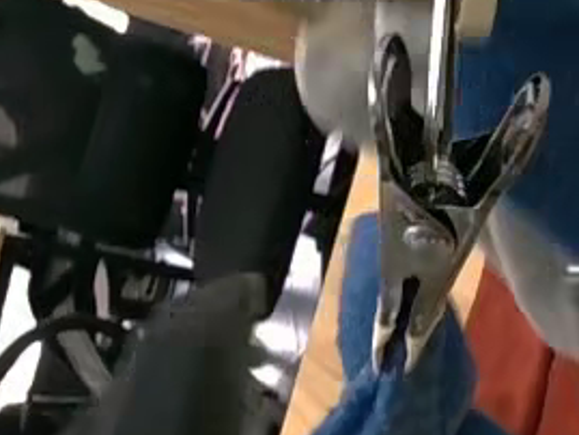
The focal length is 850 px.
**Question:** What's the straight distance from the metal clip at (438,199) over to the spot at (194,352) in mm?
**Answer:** 44 mm.

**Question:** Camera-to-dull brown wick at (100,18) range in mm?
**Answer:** I can't see the dull brown wick here.

